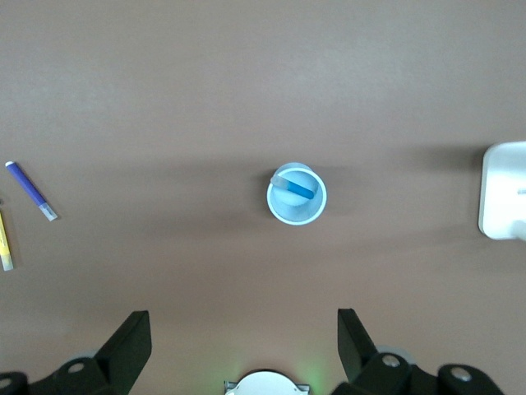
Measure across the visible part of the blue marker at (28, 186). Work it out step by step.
Real size ~ 13.3 cm
Edges: (8, 161), (54, 219)
Apparent size = sqrt((54 - 8)**2 + (219 - 161)**2) = 74 px
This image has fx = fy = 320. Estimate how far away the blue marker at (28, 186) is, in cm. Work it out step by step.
Depth = focal length * real size / apparent size = 320 * 13.3 / 74 = 57.5 cm
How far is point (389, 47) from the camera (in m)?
0.51
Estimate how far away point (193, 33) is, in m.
0.52
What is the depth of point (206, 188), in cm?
59.0
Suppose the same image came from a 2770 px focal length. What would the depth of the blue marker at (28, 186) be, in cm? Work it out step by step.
Depth = focal length * real size / apparent size = 2770 * 13.3 / 74 = 497.9 cm
